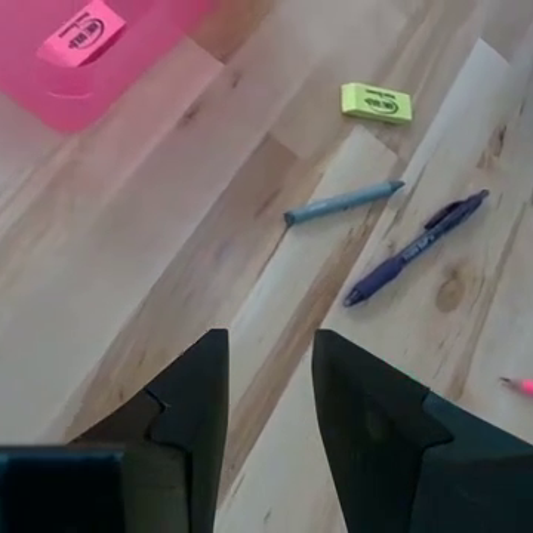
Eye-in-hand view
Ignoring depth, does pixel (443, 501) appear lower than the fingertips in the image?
yes
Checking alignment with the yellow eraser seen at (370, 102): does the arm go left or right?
right
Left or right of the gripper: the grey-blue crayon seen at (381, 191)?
right
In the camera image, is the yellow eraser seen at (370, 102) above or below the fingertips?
above
